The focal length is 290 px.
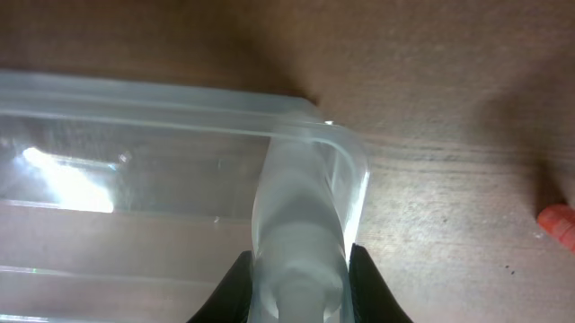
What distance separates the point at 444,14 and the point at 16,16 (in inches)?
11.13

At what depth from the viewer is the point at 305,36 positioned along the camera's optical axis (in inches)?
7.72

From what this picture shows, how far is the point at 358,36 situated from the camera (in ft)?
0.642

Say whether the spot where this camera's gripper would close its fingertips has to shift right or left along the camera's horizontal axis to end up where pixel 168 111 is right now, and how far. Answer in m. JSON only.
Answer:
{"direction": "left", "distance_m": 0.085}

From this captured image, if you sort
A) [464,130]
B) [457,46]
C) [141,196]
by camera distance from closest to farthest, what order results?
[457,46] → [464,130] → [141,196]

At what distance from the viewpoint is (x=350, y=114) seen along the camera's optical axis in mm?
217

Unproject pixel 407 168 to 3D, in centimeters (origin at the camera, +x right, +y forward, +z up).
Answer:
(9.9, 23.6, -0.6)

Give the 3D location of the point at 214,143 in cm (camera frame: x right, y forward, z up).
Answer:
(-5.4, 22.3, 1.3)

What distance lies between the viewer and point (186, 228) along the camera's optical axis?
25.8 cm

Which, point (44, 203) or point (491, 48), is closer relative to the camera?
point (491, 48)

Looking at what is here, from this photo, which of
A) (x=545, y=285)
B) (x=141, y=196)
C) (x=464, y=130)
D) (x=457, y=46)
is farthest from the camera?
(x=545, y=285)

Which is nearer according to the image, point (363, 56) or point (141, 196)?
point (363, 56)

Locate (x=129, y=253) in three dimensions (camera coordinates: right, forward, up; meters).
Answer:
(-0.145, 0.270, -0.087)

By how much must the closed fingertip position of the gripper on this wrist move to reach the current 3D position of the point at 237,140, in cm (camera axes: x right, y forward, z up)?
(-3.5, 12.5, 5.0)

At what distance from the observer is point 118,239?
265 mm

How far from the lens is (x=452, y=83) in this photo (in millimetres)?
208

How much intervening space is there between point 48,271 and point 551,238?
0.477m

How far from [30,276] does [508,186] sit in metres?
0.452

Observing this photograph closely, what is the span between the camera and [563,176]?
0.783 feet

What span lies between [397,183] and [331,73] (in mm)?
107

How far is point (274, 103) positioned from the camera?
0.210 m

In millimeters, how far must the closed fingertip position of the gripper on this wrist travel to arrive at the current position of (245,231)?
162

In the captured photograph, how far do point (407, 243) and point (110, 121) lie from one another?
27.0cm

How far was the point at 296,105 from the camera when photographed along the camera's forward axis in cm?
21.2

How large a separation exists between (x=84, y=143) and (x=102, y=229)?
0.084 meters

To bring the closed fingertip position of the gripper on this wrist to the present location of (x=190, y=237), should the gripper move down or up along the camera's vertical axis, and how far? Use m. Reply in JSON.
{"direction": "down", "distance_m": 0.034}

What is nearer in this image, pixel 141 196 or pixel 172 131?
pixel 172 131
